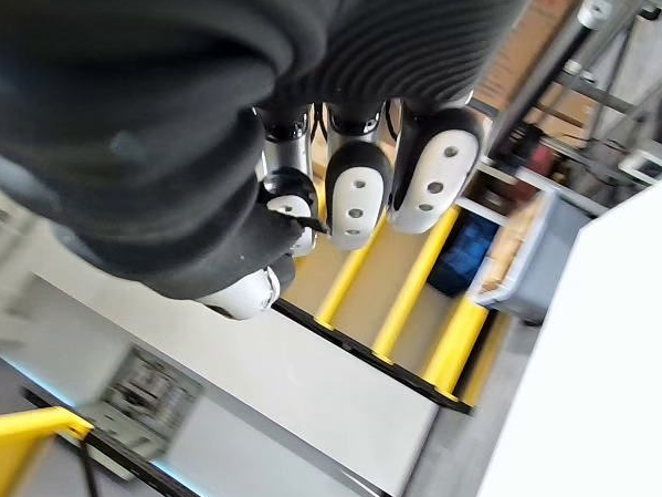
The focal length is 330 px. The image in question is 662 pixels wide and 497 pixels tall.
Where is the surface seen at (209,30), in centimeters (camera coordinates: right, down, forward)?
(-1.5, -2.7, 4.2)

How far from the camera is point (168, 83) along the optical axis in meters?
0.043

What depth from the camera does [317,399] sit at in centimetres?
189.1

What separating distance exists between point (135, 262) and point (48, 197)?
17 mm

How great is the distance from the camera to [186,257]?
63mm

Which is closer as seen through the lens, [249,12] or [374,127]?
[249,12]

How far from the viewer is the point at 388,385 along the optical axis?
75.27 inches

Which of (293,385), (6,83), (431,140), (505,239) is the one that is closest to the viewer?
(6,83)

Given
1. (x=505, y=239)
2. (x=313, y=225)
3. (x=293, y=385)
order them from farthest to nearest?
(x=293, y=385)
(x=505, y=239)
(x=313, y=225)

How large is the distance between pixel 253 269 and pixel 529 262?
4.665 ft

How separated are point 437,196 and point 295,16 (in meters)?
0.072

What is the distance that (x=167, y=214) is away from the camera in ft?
0.178

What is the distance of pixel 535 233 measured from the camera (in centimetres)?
129.5

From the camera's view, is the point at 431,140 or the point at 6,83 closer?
the point at 6,83

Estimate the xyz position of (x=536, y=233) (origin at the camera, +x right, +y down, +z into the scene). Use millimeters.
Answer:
(789, -57, 1295)

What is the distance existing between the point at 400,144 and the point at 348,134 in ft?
0.056

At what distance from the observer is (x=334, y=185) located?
0.365 feet

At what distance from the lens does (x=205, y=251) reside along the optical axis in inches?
2.53

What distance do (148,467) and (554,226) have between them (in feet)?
5.123

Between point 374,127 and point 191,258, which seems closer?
point 191,258

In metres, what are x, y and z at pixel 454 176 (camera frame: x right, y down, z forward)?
(0.036, -0.021, 0.099)

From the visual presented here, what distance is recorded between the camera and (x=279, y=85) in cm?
6.5
